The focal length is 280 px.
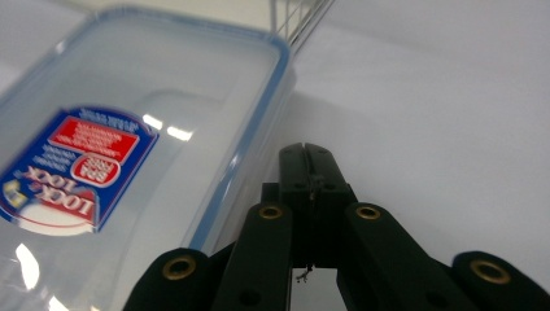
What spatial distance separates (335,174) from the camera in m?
0.09

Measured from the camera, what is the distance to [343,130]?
7.77 inches

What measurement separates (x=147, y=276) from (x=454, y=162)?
0.19m

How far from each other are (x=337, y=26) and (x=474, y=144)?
0.15 meters

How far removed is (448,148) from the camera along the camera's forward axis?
0.614ft

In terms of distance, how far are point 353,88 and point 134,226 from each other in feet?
0.58

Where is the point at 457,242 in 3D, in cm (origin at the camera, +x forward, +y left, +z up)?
(15.7, -10.3, -4.9)

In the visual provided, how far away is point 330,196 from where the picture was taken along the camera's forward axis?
7.9 cm

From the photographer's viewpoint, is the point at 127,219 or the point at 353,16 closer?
the point at 127,219

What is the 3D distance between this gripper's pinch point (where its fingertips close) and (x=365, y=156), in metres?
0.09

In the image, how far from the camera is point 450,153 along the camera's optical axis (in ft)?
0.61

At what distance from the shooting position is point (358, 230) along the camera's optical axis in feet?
0.22

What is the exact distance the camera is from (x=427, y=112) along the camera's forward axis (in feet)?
0.67

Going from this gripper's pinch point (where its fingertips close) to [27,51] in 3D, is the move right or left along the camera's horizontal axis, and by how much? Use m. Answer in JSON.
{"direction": "left", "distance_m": 0.228}

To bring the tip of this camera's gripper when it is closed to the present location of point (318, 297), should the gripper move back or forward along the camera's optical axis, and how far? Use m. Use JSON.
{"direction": "forward", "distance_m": 0.033}

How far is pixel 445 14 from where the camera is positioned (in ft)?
0.84

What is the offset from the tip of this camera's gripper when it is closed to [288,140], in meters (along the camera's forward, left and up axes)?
(0.082, -0.001, 0.017)

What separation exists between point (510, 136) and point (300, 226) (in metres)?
0.19

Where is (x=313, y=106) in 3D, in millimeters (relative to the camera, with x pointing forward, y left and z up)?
(208, -29, 36)

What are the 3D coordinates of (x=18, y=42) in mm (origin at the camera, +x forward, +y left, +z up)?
(256, 233, 103)

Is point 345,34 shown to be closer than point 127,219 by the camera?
No

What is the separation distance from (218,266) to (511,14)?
0.33m

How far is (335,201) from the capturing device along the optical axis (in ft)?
0.26

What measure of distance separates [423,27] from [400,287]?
0.869 ft

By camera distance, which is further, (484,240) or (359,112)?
(359,112)
